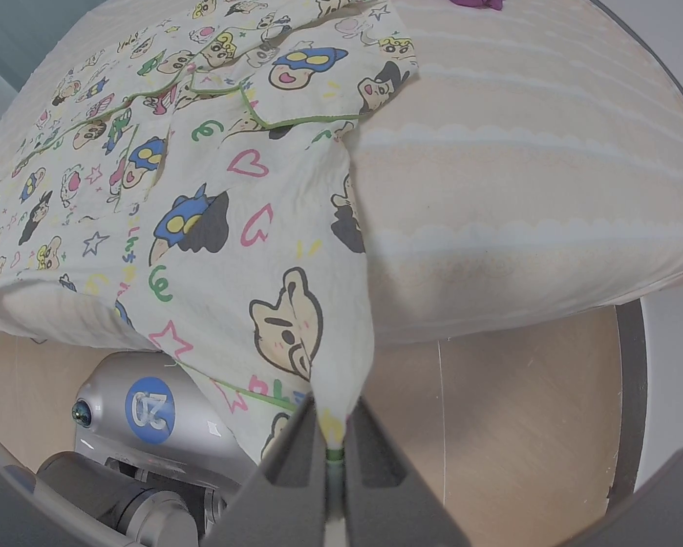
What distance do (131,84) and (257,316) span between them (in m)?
0.33

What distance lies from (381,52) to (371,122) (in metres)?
0.09

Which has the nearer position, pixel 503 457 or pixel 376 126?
pixel 376 126

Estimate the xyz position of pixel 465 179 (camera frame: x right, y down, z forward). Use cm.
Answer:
(8.1, -5.9, 14.8)

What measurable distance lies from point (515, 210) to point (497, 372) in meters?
0.50

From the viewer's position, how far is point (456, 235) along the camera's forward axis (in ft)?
0.46

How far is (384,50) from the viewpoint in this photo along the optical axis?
0.17 metres

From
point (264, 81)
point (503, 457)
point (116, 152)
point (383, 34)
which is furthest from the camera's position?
point (503, 457)

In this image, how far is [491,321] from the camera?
0.17m

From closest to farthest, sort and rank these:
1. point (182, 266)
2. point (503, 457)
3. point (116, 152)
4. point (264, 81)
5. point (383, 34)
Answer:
1. point (182, 266)
2. point (264, 81)
3. point (116, 152)
4. point (383, 34)
5. point (503, 457)

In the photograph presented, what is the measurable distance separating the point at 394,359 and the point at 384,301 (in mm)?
422

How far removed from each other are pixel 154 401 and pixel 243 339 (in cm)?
31.4

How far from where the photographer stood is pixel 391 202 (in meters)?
0.15

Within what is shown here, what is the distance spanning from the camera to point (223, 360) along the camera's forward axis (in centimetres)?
10.4

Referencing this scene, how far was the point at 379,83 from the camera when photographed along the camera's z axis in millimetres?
155

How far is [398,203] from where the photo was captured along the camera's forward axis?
0.15 metres

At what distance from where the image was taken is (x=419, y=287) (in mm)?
143

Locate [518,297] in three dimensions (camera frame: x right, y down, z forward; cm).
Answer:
(11.9, 1.7, 15.2)

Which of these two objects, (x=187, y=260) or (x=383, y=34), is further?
(x=383, y=34)

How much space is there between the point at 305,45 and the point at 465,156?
0.18 meters

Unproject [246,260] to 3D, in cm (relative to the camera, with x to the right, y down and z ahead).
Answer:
(-4.2, -0.6, 10.8)

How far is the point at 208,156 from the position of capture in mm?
137
